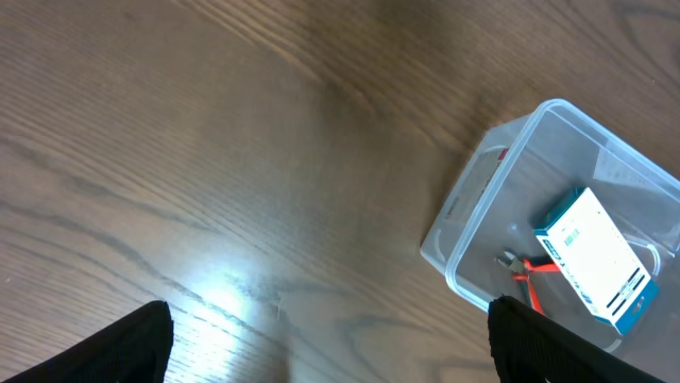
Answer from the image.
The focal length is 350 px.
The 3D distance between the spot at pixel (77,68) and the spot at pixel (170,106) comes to 8.9 cm.
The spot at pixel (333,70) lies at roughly 35.1 cm from the camera.
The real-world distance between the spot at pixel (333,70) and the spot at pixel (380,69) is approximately 5.0 cm.
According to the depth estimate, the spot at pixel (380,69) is 35.8 cm from the camera.
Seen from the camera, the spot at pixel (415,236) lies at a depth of 37.0 cm.
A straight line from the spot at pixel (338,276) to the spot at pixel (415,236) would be 9.2 cm long.
